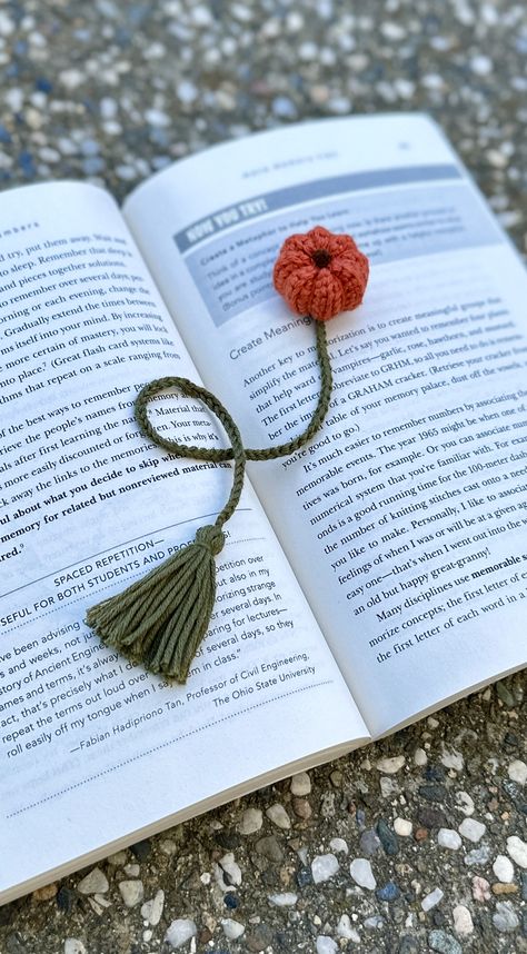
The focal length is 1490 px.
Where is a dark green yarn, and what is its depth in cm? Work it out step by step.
Position in the image: (189, 572)
Endpoints: (136, 662), (316, 321)
Apparent span = sqrt((316 - 136)**2 + (662 - 321)**2) = 386 px
Physical span ~ 13.3 cm
Distance from the camera = focal length * physical span / apparent span = 1490 * 13.3 / 386 = 51.3 cm
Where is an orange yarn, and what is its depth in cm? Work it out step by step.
Position in the image: (320, 274)
Endpoints: (276, 264), (366, 284)
Apparent span = sqrt((366 - 276)**2 + (284 - 264)**2) = 92 px
Physical span ~ 3.6 cm
Distance from the camera = focal length * physical span / apparent span = 1490 * 3.6 / 92 = 58.3 cm
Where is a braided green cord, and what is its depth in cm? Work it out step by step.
Position in the image: (231, 426)
Endpoints: (145, 435), (329, 399)
Apparent span = sqrt((329 - 145)**2 + (435 - 399)**2) = 187 px
Physical span ~ 7.0 cm
Distance from the camera = focal length * physical span / apparent span = 1490 * 7.0 / 187 = 55.8 cm
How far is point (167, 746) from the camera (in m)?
0.504
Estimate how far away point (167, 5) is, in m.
0.720
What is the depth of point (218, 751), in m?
0.505
